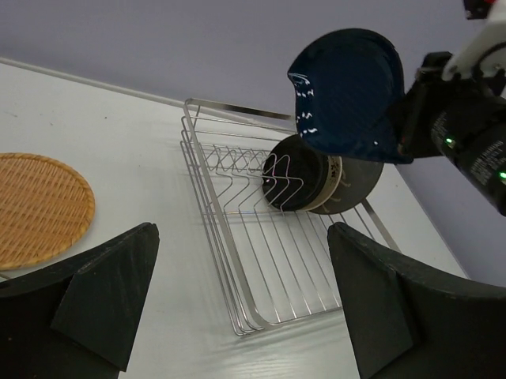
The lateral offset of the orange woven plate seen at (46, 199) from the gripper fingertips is 278 mm left.
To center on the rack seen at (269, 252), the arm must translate right.
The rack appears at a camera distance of 537 mm.
